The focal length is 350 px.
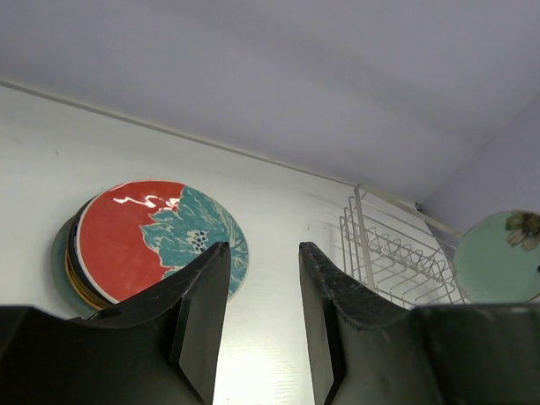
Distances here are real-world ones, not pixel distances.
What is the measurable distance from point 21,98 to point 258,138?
18.37 inches

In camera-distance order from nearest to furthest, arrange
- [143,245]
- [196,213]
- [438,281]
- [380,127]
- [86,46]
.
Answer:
[143,245], [196,213], [86,46], [438,281], [380,127]

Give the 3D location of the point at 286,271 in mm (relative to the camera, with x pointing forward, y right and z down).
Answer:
(594, 28, 119)

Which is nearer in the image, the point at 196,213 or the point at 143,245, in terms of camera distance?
the point at 143,245

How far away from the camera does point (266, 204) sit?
709 millimetres

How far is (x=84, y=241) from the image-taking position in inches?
15.24

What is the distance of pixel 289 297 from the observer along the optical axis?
21.79 inches

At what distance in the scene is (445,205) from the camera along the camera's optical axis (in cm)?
102.1

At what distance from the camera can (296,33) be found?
0.675 m

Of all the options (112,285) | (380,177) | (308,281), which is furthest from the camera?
(380,177)

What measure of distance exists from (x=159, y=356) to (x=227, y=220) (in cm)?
44.6

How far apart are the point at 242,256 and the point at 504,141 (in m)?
0.815

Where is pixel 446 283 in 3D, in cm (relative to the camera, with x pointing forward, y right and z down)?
(79.8, 41.8, 19.2)

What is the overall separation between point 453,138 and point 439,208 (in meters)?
0.217

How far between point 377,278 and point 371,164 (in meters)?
0.386

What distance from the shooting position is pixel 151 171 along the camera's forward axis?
620mm

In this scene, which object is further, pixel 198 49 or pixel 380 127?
pixel 380 127

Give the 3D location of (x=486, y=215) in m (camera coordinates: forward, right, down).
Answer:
(0.900, 0.577, 0.035)

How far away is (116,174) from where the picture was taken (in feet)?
1.884

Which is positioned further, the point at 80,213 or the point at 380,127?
the point at 380,127

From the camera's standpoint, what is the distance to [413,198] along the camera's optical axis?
43.51 inches

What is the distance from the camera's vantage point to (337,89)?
30.63 inches

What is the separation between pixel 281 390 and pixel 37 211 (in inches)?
15.59
